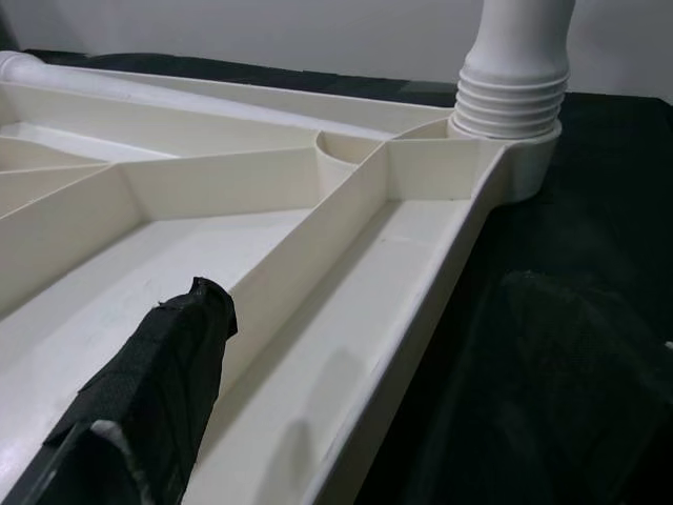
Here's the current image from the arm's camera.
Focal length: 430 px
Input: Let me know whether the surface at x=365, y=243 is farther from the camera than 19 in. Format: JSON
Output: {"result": false}
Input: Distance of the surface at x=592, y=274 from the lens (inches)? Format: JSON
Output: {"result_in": 7.9}
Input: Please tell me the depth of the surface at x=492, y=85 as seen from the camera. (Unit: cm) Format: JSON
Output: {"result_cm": 22.0}
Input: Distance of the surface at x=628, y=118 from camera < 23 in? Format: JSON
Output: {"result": true}
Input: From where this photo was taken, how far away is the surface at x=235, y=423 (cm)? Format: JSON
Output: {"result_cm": 14.6}
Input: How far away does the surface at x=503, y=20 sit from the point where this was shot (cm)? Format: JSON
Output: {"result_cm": 21.0}
